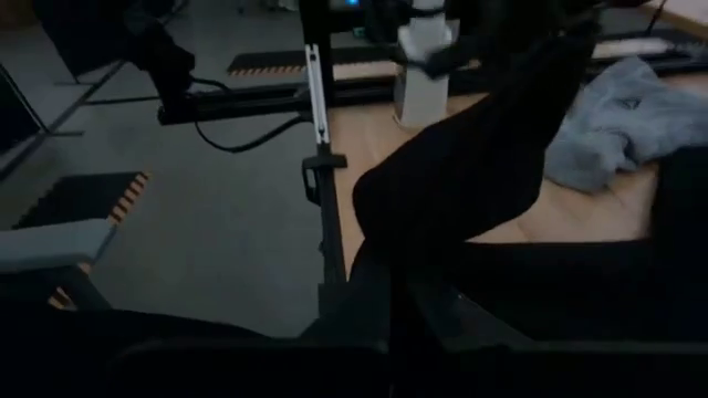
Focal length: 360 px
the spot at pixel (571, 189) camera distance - 43 centimetres
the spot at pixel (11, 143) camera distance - 205 centimetres
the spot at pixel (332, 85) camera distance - 59 centimetres
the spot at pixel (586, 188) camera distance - 42 centimetres
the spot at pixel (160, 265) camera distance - 142 centimetres
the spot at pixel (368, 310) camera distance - 7 centimetres
